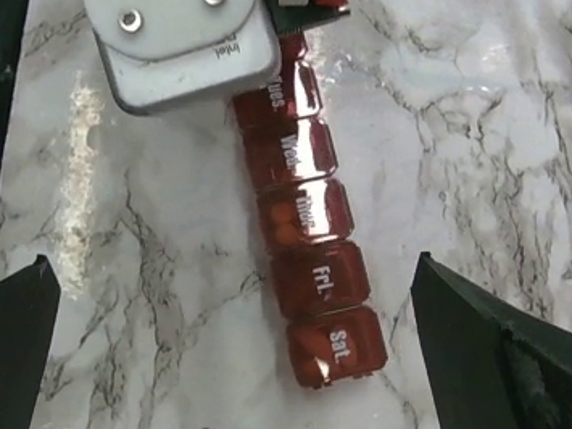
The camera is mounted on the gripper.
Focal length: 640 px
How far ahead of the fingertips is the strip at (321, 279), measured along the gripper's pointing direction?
About 0.065m

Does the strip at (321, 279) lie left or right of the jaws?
Right

